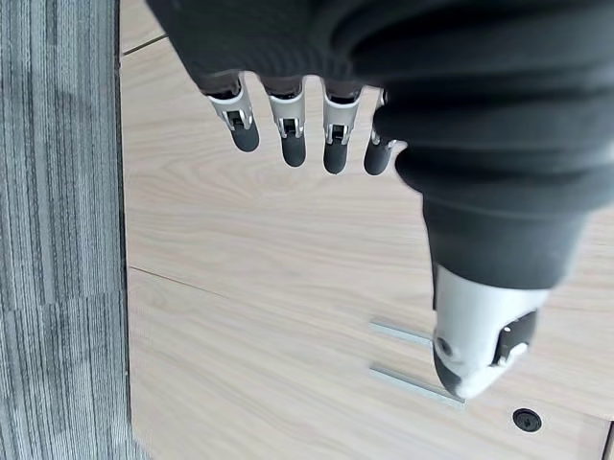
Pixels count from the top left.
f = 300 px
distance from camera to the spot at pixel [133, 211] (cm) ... 63
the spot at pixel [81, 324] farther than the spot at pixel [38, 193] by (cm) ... 8
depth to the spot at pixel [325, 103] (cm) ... 14
